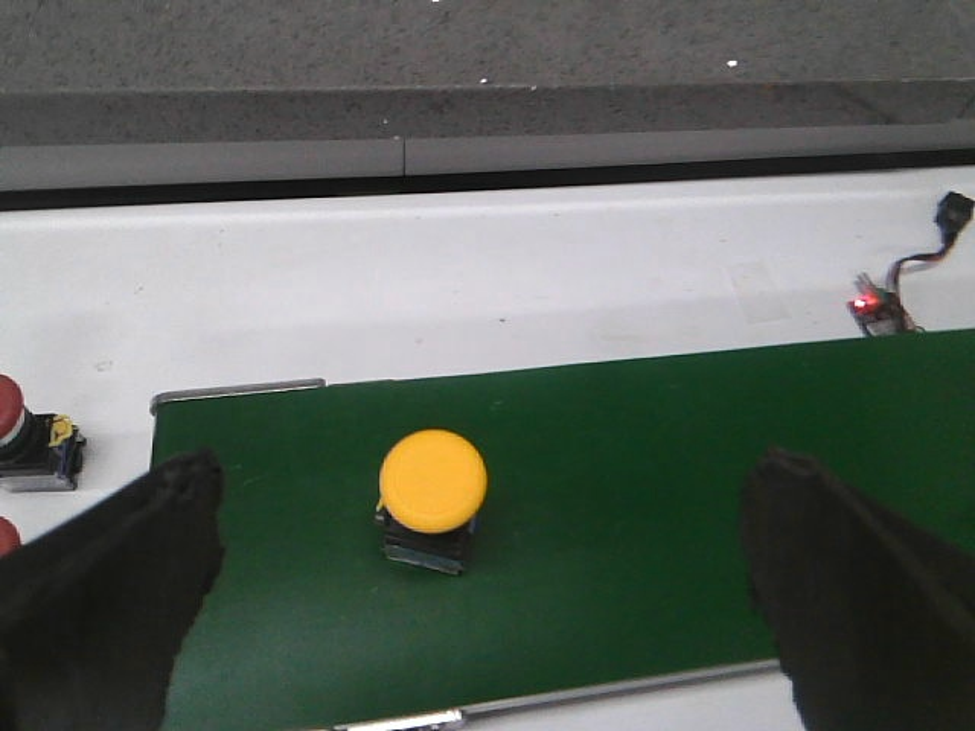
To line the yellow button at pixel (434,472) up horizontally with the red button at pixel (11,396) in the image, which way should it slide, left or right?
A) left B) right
A) left
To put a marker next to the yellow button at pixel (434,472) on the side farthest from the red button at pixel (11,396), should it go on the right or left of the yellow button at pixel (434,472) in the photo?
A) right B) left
A) right
